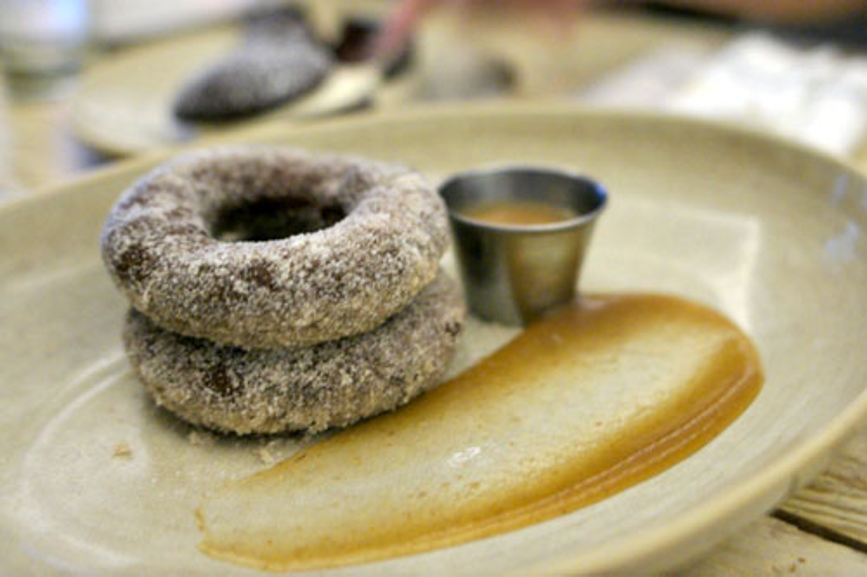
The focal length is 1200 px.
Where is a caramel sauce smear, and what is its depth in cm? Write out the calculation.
Position in the image: (500, 440)
Edges: (203, 550), (749, 342)
Span in pixels = sqrt((749 - 203)**2 + (550 - 342)**2) = 584 px
Actual span ~ 14.9 cm
Distance from the camera = focal length * actual span / span in pixels = 1200 * 14.9 / 584 = 30.6 cm
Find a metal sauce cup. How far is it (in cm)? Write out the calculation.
Position in the image: (521, 250)
Edges: (496, 319), (543, 167)
Span in pixels = sqrt((543 - 496)**2 + (319 - 167)**2) = 159 px
Actual span ~ 4.8 cm
Distance from the camera = focal length * actual span / span in pixels = 1200 * 4.8 / 159 = 36.2 cm
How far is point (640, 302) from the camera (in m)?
0.363
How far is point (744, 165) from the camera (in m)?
0.393
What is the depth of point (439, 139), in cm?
42.0
